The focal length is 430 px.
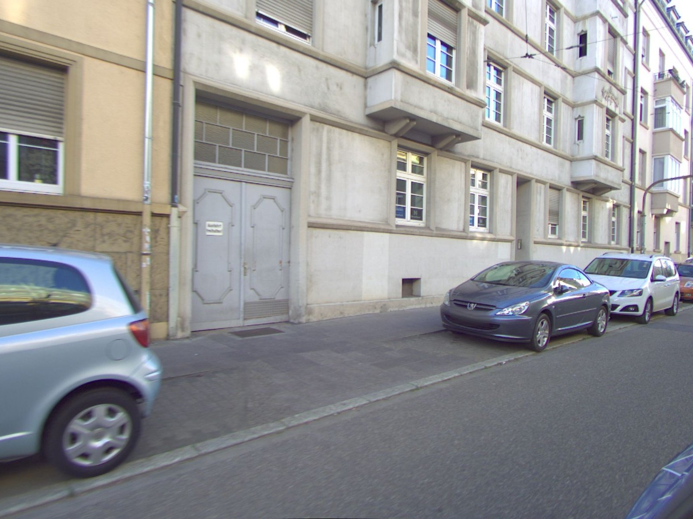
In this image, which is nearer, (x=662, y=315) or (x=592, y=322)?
(x=592, y=322)

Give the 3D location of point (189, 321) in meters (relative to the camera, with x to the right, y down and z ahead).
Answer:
(-2.55, 0.97, 6.88)

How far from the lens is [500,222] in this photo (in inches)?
540

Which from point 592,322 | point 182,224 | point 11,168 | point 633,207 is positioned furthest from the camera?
point 633,207

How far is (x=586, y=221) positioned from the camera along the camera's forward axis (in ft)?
64.0

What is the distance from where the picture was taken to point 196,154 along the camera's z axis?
23.9ft

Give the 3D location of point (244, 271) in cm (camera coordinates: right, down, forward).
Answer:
(-191, 22, 794)

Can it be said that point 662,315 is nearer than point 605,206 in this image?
Yes

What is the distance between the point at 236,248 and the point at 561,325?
5915 millimetres

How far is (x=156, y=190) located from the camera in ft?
21.6

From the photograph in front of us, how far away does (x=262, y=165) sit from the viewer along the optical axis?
9.73m

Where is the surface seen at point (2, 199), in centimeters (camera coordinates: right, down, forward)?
(-429, -73, 519)

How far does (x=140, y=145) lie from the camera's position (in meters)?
6.37

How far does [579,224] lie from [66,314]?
19.1 m

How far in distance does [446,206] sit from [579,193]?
9228 millimetres

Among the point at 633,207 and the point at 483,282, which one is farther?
the point at 633,207

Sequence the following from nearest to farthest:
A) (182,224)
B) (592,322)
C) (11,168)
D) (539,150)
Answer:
(11,168) → (182,224) → (592,322) → (539,150)

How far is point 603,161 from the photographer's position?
17.5m

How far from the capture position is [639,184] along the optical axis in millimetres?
23050

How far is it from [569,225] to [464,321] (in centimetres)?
1237

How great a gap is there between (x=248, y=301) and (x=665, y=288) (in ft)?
35.8

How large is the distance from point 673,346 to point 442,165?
6.31 m

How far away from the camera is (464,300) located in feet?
24.1
